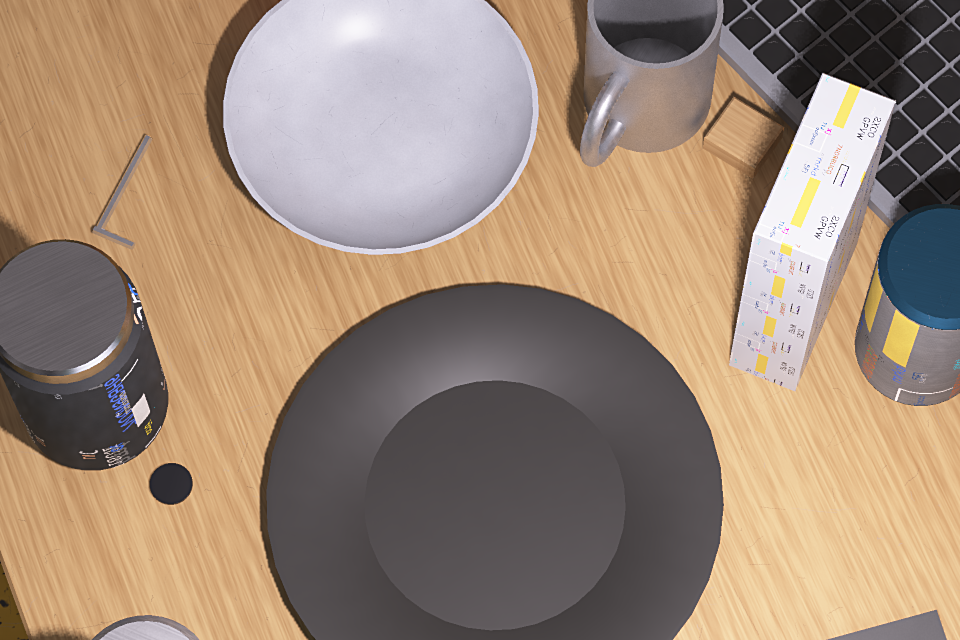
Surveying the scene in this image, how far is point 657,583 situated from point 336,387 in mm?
195

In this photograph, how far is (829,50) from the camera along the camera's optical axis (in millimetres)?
1668

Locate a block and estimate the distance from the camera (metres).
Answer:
(743,137), 1.651 metres

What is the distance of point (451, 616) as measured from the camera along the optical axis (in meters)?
1.57

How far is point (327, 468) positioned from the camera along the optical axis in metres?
1.60

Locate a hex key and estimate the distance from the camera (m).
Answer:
(117,197), 1.657 m

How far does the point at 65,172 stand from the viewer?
5.470 ft

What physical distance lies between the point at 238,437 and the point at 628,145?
0.857 ft

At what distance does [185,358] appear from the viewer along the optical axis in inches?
64.14

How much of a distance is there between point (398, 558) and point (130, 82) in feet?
1.01

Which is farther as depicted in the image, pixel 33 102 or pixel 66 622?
pixel 33 102

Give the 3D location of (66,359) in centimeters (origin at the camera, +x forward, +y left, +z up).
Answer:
(147.5, 19.6, -1.9)

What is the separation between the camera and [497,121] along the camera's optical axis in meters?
1.66

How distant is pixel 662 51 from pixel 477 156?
119mm

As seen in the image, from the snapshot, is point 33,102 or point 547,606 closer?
point 547,606

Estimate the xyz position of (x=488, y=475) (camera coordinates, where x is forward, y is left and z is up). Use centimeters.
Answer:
(160.0, -0.4, -8.0)

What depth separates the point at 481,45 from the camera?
167.1 centimetres

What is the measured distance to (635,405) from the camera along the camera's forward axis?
1606mm
